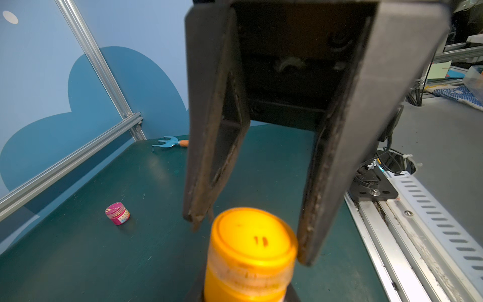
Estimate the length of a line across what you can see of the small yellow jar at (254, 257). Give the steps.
Physical span ≈ 3.2 cm
Opposite edges: (208, 252), (294, 263)
Span in the image = √((294 - 208)² + (263 - 252)²) = 87 px
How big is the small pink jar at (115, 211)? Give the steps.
Physical span ≈ 4.3 cm
Opposite edges: (110, 205), (124, 222)
Span in the image = √((124 - 110)² + (222 - 205)²) = 22 px
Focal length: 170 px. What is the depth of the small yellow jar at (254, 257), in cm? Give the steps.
Depth = focal length · physical span / span in the image = 170 · 3.2 / 87 = 6.3 cm
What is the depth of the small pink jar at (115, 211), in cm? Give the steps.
Depth = focal length · physical span / span in the image = 170 · 4.3 / 22 = 33.2 cm
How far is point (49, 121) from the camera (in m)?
0.45
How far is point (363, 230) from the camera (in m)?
0.26
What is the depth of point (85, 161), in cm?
50.7
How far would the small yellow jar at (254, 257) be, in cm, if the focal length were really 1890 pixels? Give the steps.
Depth = focal length · physical span / span in the image = 1890 · 3.2 / 87 = 69.5 cm
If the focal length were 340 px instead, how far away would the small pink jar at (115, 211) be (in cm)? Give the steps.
Depth = focal length · physical span / span in the image = 340 · 4.3 / 22 = 66.5 cm
